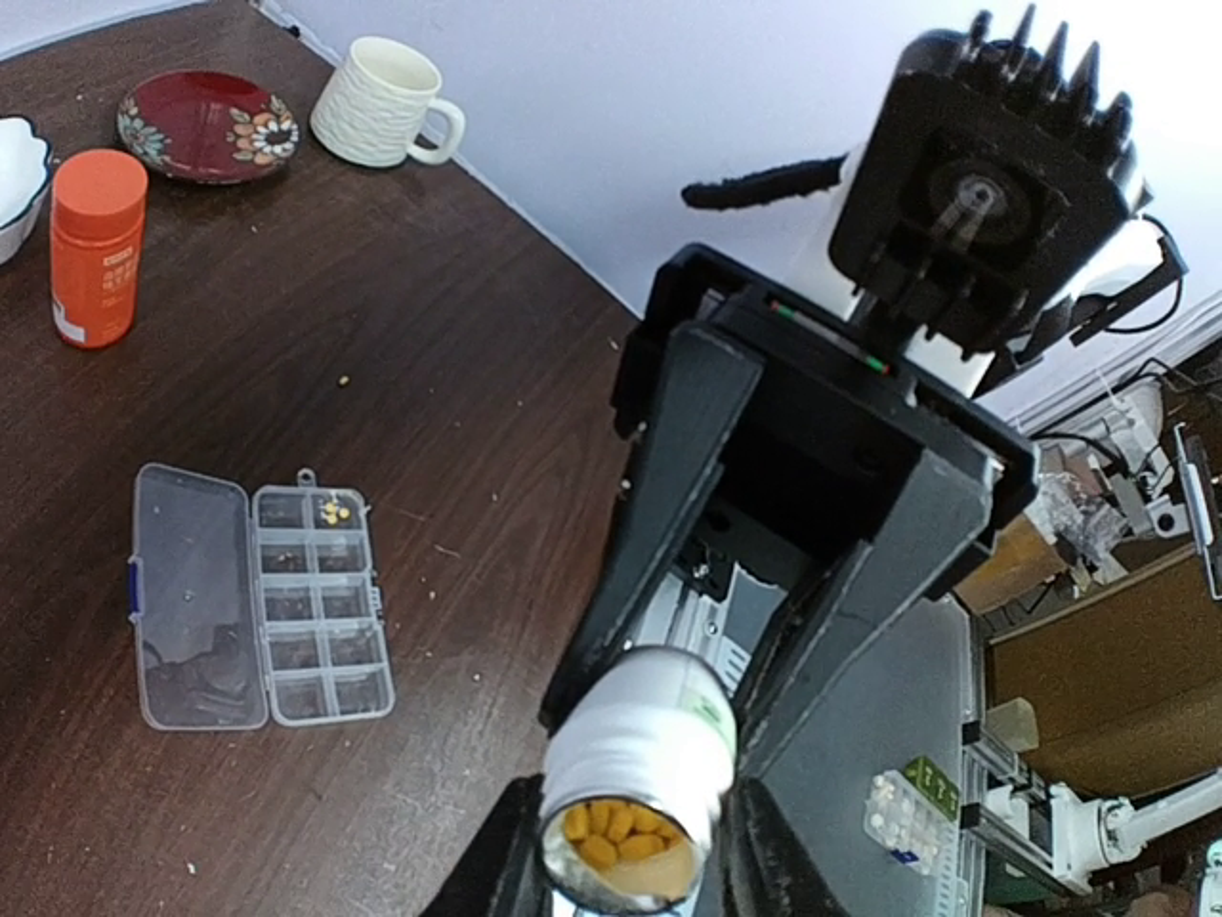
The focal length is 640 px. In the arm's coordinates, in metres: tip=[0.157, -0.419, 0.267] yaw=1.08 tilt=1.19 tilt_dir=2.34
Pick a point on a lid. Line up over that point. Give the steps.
Lid: at (256, 612)
Where the gripper would land: (635, 810)
Error right in the image ≈ -0.057 m
Error up in the image ≈ 0.103 m
Image right, in the arm's axes = (cos(yaw), sin(yaw)) = (cos(1.08), sin(1.08)) = (0.471, 0.882)
Image up, in the arm's axes = (-sin(yaw), cos(yaw)) = (-0.882, 0.471)
Move = error right × image right + error up × image up = -0.057 × (0.471, 0.882) + 0.103 × (-0.882, 0.471) = (-0.118, -0.002) m
Target = tip + move = (0.157, -0.419) + (-0.118, -0.002) = (0.039, -0.421) m
Distance to move = √((-0.118)² + (-0.002)²) = 0.118 m
Lined up before the move (within 0.02 m)? 0.118 ≥ 0.02, so no
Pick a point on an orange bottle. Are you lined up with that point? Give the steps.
Orange bottle: at (100, 191)
Where the gripper would land: (635, 810)
Error right in the image ≈ -0.217 m
Error up in the image ≈ 0.224 m
Image right, in the arm's axes = (cos(yaw), sin(yaw)) = (cos(1.08), sin(1.08)) = (0.471, 0.882)
Image up, in the arm's axes = (-sin(yaw), cos(yaw)) = (-0.882, 0.471)
Move = error right × image right + error up × image up = -0.217 × (0.471, 0.882) + 0.224 × (-0.882, 0.471) = (-0.300, -0.086) m
Target = tip + move = (0.157, -0.419) + (-0.300, -0.086) = (-0.143, -0.505) m
Distance to move = √((-0.300)² + (-0.086)²) = 0.312 m
Lined up (within 0.02 m)? 0.312 ≥ 0.02, so no
